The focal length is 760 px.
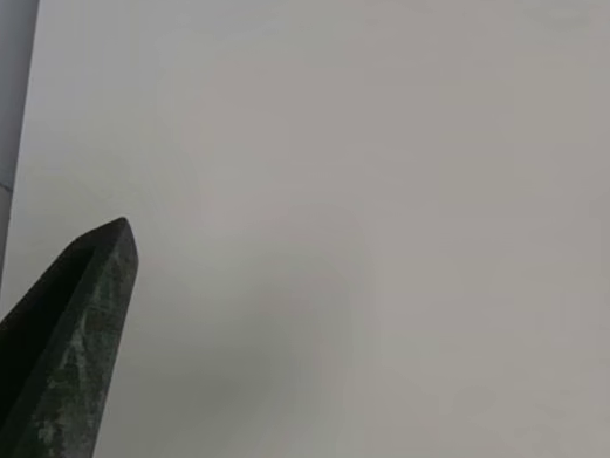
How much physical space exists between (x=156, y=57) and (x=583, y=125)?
0.213 metres

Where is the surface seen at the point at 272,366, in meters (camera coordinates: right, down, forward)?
(-0.014, 0.060, 0.331)

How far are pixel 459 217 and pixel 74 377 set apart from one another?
0.844 feet

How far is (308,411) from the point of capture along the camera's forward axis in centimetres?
32.1

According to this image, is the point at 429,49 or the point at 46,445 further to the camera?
the point at 429,49

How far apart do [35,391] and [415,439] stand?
9.63 inches

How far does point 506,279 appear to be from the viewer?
0.319 meters

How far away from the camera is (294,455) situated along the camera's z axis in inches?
12.46

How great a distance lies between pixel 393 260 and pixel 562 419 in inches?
3.86

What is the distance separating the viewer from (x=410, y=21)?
36.9 cm

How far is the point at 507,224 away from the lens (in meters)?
0.326

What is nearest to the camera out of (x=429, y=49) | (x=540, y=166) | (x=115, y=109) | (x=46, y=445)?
(x=46, y=445)

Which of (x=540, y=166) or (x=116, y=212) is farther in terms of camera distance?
(x=116, y=212)

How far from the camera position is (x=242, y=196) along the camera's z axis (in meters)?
0.360

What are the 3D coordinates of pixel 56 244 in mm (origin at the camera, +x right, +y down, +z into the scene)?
(-118, 8, 373)

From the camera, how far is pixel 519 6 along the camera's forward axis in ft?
1.176

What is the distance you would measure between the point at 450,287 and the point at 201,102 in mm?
154

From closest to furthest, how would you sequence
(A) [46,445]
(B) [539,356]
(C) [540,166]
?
(A) [46,445] → (B) [539,356] → (C) [540,166]

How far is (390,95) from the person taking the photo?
1.177 feet

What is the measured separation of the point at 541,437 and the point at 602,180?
0.375 feet

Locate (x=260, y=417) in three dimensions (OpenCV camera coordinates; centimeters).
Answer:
(-1.8, 8.2, 32.5)

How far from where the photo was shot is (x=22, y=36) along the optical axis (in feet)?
1.391

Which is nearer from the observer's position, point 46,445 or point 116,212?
point 46,445
